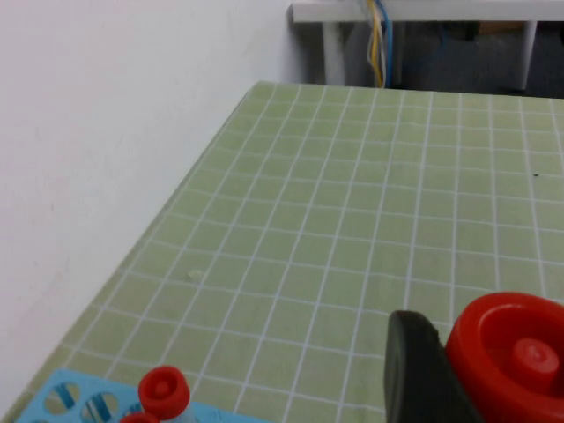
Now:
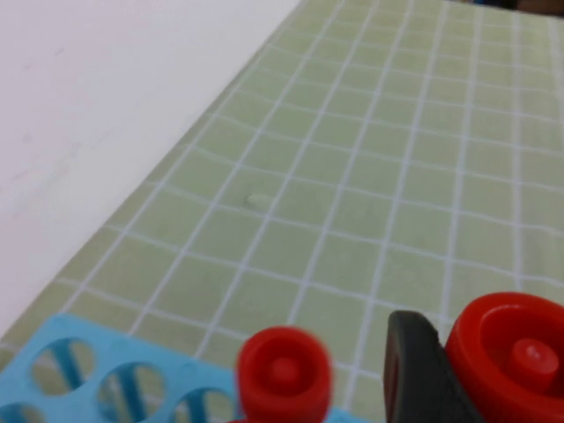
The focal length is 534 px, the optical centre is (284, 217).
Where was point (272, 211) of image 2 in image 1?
[203, 281]
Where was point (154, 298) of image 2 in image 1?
[123, 351]
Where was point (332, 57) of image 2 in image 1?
[258, 150]
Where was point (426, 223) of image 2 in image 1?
[306, 279]
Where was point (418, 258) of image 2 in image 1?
[297, 305]
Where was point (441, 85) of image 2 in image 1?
[335, 167]
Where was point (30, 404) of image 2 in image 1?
[45, 418]
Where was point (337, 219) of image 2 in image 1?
[246, 283]
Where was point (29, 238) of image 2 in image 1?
[40, 322]
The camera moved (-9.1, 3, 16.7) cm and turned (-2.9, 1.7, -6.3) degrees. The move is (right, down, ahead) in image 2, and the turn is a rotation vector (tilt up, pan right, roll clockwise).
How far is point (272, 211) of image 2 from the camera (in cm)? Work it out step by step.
Match in image 1: (203, 281)
Lens distortion: small
Without the rotation = (203, 281) rotated by (2.9, -1.7, 6.3) degrees = (182, 244)
Parallax in x = 182 - 272 = -90 px
Pixels from centre = 182 - 284 = -102 px
Depth = (focal length × move right - pixels from centre × move ahead) / parallax = (534 × (-9.1) - (-102) × 16.7) / (-90) = (-4859.4 - (-1703.4)) / (-90) = -3156 / (-90) = 35.1 cm
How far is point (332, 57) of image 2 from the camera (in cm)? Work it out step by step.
Match in image 1: (258, 150)
Lens distortion: small
Without the rotation = (258, 150) rotated by (2.9, -1.7, 6.3) degrees = (251, 119)
Parallax in x = 251 - 332 = -81 px
Pixels from centre = 251 - 284 = -33 px
Depth = (focal length × move right - pixels from centre × move ahead) / parallax = (534 × (-9.1) - (-33) × 16.7) / (-81) = (-4859.4 - (-551.1)) / (-81) = -4308.3 / (-81) = 53.2 cm
